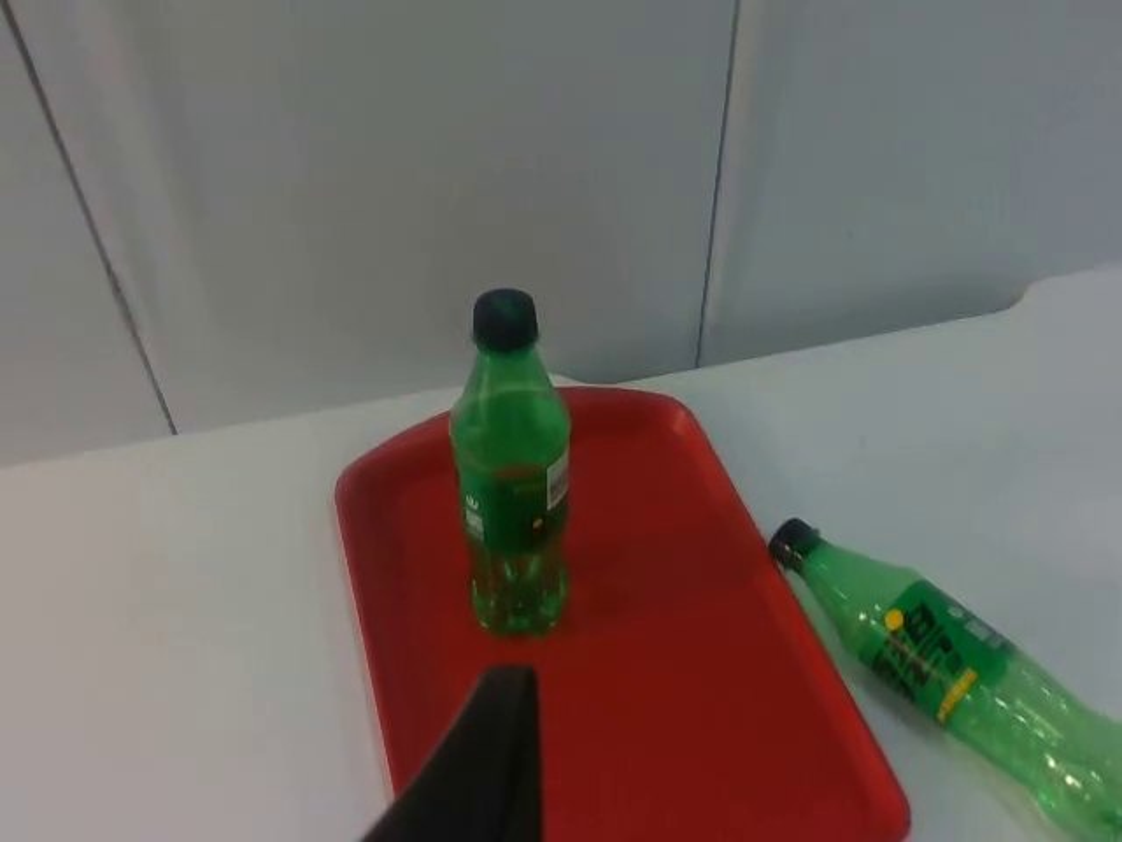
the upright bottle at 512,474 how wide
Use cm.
About 5.7 cm.
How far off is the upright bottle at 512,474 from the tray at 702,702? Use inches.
About 7.5 in.
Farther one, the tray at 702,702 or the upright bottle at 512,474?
The tray.
